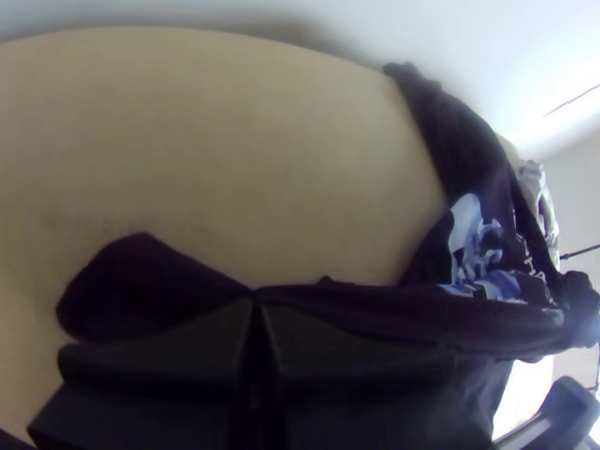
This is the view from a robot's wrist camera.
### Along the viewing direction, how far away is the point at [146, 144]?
It's 0.125 meters away.

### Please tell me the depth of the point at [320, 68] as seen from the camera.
Its depth is about 0.207 meters.

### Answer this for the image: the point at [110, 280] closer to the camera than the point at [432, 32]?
Yep.

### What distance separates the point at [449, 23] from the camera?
Roughly 0.313 meters.

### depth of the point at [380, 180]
Estimated at 0.203 meters.

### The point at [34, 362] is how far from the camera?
About 0.073 meters from the camera.

